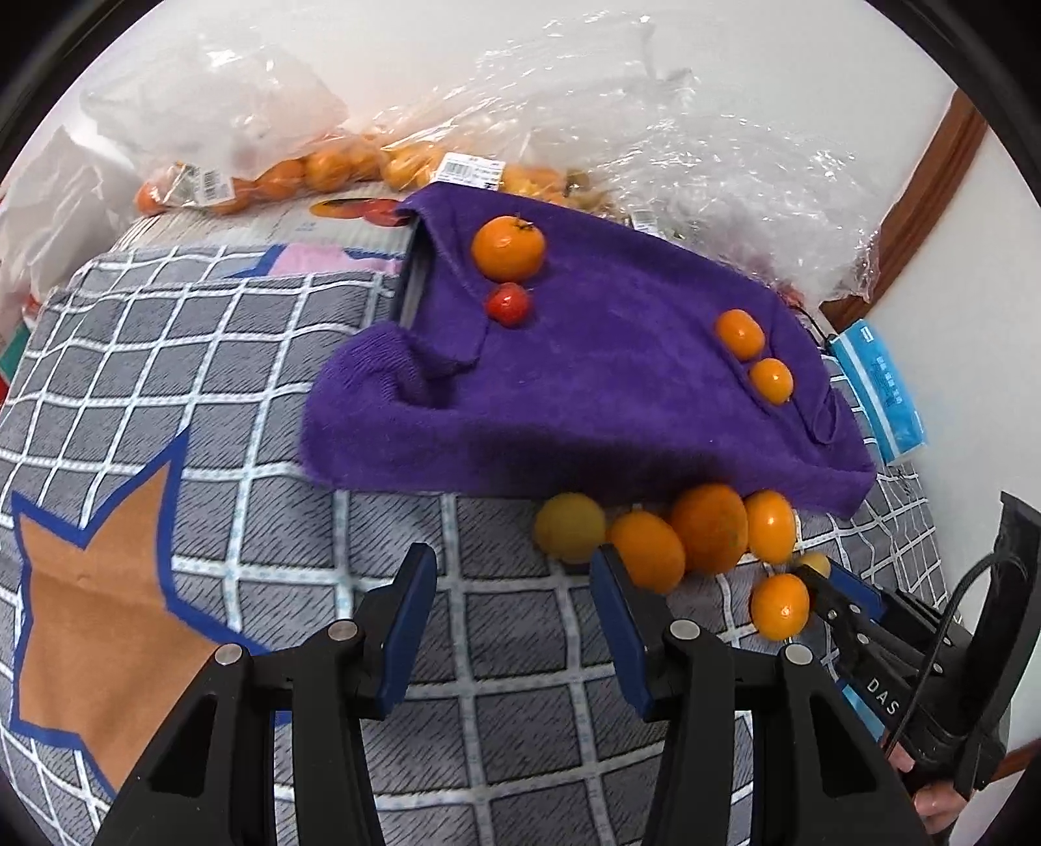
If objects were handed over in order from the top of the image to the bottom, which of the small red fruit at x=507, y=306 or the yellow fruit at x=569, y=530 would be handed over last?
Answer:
the yellow fruit
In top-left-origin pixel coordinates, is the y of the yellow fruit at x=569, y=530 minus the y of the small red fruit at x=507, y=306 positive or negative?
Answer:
positive
